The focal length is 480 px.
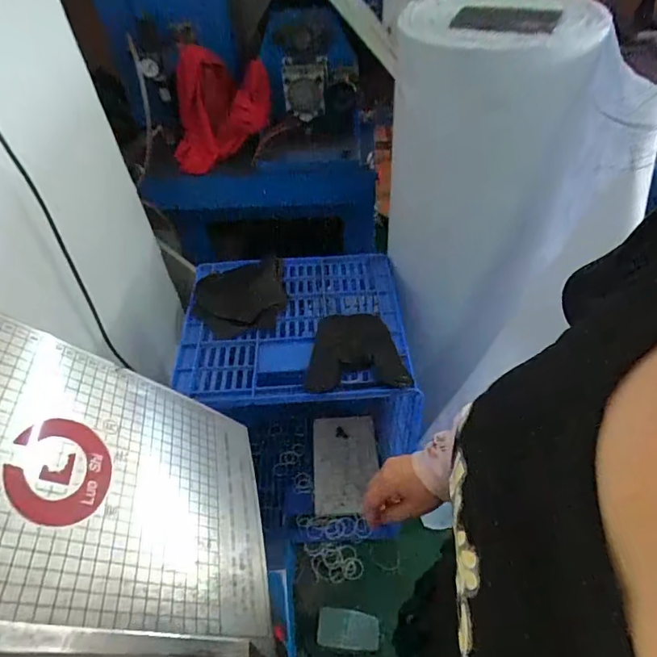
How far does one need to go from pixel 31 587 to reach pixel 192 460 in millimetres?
162

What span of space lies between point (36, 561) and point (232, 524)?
160 millimetres

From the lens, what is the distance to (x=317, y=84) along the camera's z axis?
96.5 cm

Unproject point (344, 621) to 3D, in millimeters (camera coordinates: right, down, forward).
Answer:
(36, 666, 1090)

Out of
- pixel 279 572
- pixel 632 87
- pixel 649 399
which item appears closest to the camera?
pixel 649 399

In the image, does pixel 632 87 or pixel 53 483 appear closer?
pixel 53 483

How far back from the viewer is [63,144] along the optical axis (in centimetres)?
97.6

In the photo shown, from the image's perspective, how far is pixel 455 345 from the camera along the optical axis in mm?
1048

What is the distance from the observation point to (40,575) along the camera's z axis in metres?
0.30

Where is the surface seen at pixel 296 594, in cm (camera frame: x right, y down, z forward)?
(-7.8, 65.1, 117.1)

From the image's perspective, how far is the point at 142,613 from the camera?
32.9 centimetres

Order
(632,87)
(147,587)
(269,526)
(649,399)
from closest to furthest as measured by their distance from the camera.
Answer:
1. (649,399)
2. (147,587)
3. (632,87)
4. (269,526)

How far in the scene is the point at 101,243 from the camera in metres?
1.18

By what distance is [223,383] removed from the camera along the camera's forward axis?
2.813 ft

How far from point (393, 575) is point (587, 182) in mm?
980

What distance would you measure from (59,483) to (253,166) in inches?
38.23

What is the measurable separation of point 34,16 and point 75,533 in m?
1.05

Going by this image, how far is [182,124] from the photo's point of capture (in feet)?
4.31

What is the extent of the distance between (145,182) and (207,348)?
527 mm

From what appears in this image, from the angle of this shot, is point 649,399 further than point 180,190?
No

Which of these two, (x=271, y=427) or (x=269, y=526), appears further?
(x=271, y=427)

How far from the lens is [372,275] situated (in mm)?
1005

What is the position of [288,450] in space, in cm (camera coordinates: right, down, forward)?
(-11.5, 35.3, 138.3)
